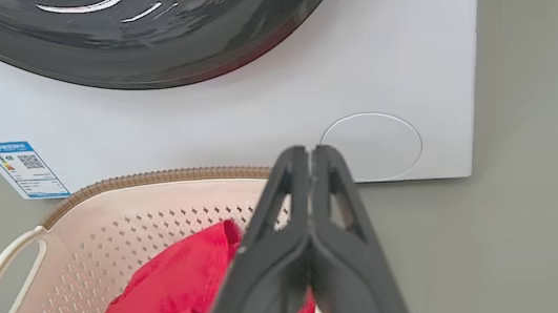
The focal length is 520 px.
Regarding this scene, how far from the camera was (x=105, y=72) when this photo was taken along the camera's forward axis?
0.521 metres

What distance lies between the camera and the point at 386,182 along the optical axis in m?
0.695

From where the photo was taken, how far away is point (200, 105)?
0.594 metres

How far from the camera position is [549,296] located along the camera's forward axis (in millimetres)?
538

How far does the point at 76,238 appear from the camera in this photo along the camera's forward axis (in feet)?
1.862

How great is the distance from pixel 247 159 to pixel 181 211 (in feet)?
0.394

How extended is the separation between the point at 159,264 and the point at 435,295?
0.989ft

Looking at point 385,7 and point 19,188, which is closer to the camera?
point 385,7

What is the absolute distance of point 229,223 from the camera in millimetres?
567

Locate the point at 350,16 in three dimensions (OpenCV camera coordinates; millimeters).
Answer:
(69, -135, 483)

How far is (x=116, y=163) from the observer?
0.690m

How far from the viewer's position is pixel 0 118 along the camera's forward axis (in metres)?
0.652

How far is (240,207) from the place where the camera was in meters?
0.553

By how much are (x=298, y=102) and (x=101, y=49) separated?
0.697 ft

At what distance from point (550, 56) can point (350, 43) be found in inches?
18.67

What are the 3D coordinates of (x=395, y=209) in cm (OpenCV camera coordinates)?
(15.1, 6.8, 66.2)

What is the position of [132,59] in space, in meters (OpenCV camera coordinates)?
(-0.142, -0.095, 0.504)

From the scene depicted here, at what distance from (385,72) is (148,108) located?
0.275 m

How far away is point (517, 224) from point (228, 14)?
418 millimetres
